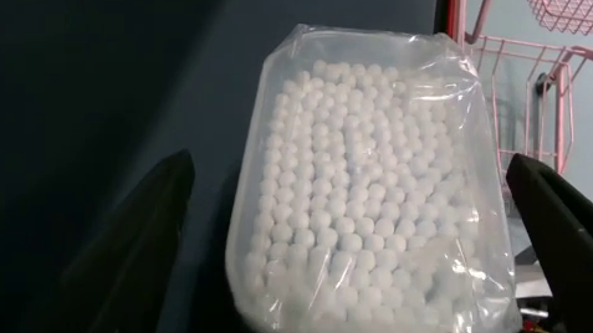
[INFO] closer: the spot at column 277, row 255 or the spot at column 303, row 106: the spot at column 277, row 255
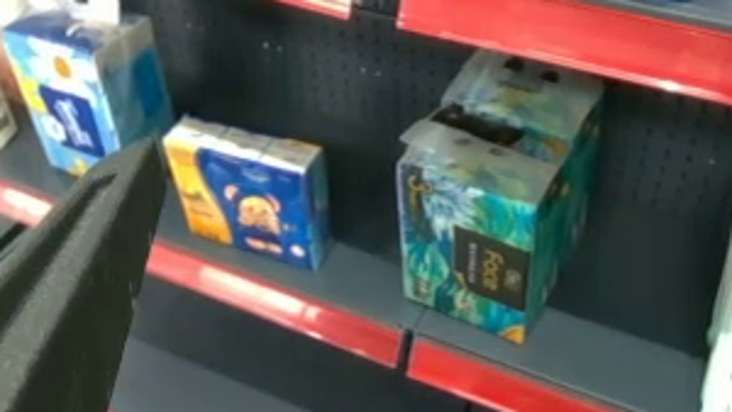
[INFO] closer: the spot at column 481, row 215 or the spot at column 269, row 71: the spot at column 481, row 215
